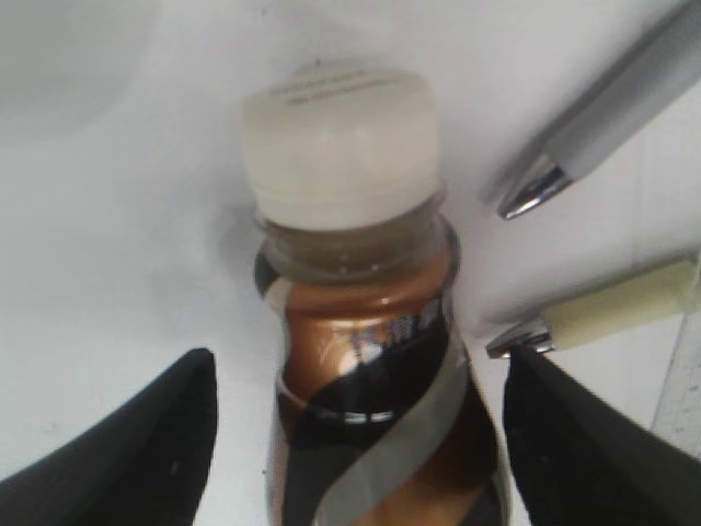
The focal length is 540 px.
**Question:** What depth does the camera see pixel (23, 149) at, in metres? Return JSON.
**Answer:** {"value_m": 0.114}

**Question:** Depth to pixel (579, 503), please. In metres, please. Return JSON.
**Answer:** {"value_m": 0.086}

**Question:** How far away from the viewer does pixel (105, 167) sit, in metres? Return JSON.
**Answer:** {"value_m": 0.116}

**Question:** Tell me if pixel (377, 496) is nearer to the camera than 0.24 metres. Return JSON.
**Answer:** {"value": true}

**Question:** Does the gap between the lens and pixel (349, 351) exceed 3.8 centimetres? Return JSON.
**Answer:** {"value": true}

